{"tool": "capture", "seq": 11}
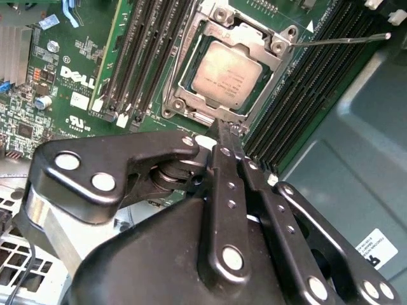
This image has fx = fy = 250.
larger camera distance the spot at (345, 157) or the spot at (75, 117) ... the spot at (75, 117)
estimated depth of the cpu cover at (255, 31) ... 168 mm
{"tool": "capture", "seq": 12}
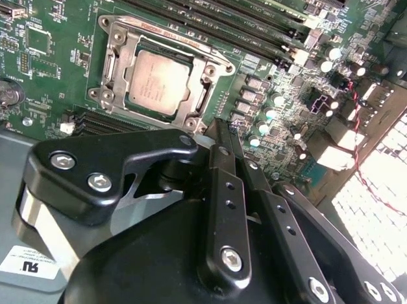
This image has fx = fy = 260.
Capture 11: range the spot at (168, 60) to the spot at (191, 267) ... 156 mm
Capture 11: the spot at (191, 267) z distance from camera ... 62 mm
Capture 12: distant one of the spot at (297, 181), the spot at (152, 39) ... the spot at (297, 181)
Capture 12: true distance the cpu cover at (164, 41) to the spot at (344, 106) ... 150 mm
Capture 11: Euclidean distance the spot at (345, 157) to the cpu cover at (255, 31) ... 107 mm
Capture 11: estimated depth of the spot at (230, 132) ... 154 mm
